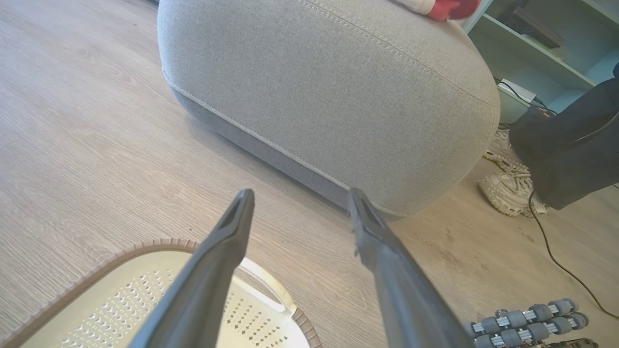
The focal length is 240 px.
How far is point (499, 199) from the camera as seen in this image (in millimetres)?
762

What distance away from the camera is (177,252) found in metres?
0.232

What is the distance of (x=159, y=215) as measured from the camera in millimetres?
390

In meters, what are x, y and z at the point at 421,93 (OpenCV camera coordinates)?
(0.148, -0.094, 0.302)

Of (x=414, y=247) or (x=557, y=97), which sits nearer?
(x=414, y=247)

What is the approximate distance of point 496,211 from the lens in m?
0.781

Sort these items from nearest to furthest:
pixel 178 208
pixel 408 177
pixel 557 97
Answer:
pixel 408 177, pixel 178 208, pixel 557 97

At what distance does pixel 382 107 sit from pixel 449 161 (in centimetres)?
12.6

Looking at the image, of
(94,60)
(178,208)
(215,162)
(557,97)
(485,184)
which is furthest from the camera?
(557,97)

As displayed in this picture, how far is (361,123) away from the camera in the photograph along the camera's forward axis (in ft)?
1.132

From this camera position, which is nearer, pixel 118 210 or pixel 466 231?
pixel 118 210

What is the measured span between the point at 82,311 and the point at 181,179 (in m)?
0.276

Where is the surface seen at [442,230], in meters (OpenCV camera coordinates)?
(0.360, 0.172, 0.621)

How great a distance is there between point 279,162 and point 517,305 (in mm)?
671

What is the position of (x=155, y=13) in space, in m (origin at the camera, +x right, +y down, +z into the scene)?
(-0.546, -0.555, 0.831)

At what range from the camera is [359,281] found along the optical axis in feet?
1.455

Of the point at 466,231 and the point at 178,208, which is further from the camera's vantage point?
the point at 466,231

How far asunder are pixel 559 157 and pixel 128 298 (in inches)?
42.30

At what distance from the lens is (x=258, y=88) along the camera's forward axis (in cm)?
37.6

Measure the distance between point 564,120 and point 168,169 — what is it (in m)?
1.216

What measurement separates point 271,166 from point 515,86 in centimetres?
162.0

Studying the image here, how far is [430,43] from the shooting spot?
307 millimetres

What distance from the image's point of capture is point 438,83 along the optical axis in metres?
0.296
